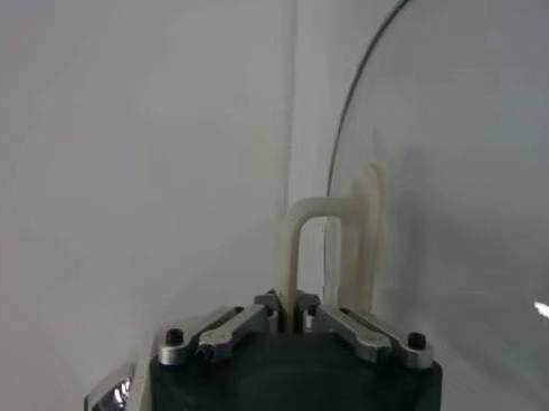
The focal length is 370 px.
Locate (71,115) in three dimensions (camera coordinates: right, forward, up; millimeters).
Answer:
(-250, 447, 110)

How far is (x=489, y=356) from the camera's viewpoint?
146mm

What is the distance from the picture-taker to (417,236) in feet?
0.625

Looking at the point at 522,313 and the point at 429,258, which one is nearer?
the point at 522,313

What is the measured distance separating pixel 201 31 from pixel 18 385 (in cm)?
57.5

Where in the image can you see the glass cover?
(493, 169)

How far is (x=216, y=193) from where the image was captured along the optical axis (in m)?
0.503

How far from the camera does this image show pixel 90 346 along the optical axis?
54.2cm

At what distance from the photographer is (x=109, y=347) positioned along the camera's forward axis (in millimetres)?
547

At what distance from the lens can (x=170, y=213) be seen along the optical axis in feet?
1.648

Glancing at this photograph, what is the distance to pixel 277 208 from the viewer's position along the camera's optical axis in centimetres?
52.1

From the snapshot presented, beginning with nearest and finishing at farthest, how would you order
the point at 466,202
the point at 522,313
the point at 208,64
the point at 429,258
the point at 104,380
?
1. the point at 522,313
2. the point at 466,202
3. the point at 429,258
4. the point at 208,64
5. the point at 104,380

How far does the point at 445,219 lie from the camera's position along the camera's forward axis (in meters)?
0.168

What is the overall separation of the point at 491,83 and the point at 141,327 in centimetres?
54.5

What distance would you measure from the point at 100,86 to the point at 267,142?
8.56 inches

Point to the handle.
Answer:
[290, 248]

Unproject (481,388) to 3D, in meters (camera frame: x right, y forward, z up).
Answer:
(0.085, 0.150, -0.075)

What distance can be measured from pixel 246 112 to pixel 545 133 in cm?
39.1

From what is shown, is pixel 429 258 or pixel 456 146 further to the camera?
pixel 429 258
